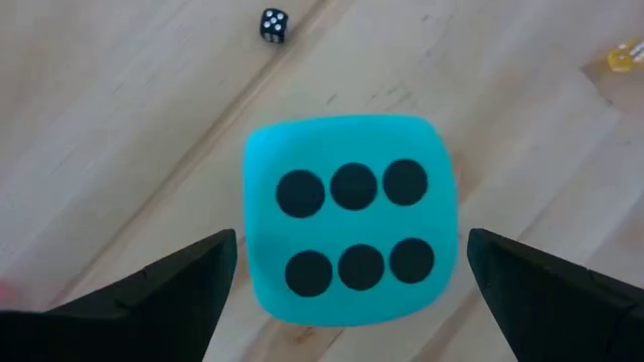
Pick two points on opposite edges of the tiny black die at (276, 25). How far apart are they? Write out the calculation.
Real size ≈ 1.5 cm
Opposite edges: (259, 23), (286, 27)
Size in the image = √((286 − 259)² + (27 − 23)²) = 27 px
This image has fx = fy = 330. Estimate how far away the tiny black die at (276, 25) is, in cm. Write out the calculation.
Distance = focal length × real size / size in the image = 330 × 1.5 / 27 = 18.3 cm
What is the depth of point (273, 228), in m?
0.115
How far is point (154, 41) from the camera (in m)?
0.183
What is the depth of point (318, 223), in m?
0.115
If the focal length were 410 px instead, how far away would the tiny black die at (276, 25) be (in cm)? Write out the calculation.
Distance = focal length × real size / size in the image = 410 × 1.5 / 27 = 22.8 cm
